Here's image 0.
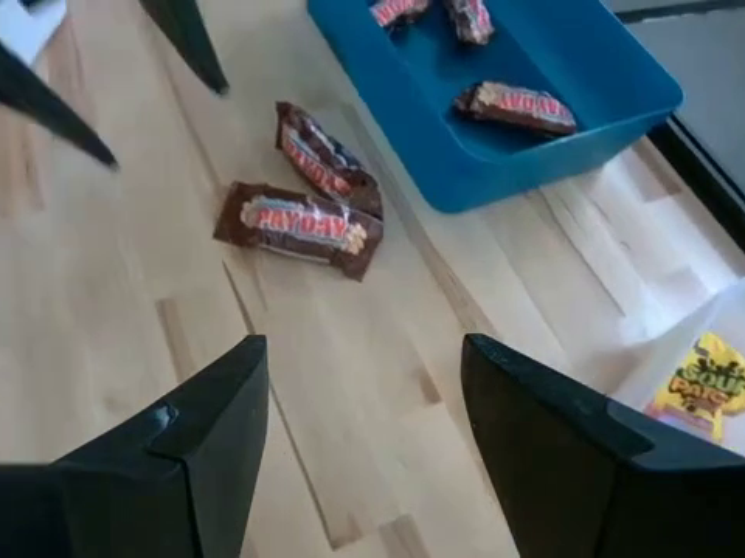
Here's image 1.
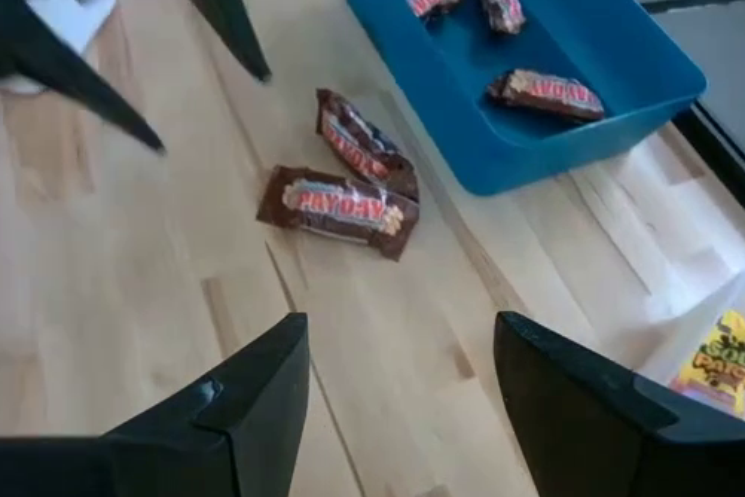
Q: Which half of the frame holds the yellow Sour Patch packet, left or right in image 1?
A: right
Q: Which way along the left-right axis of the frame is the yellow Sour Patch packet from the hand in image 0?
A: right
